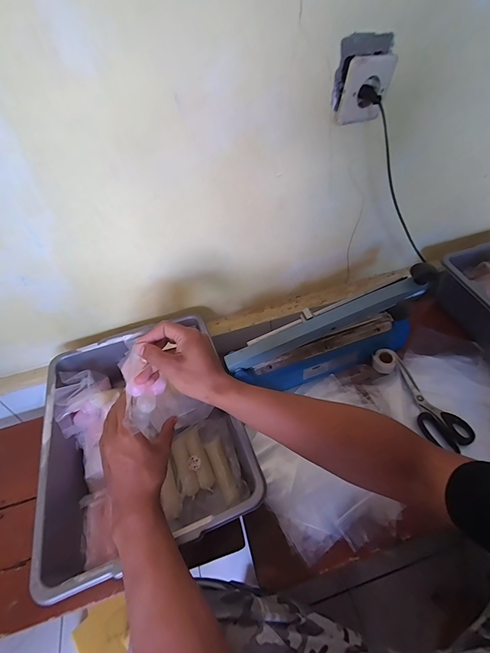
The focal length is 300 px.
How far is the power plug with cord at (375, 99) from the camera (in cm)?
54.1
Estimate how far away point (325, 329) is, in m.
0.55
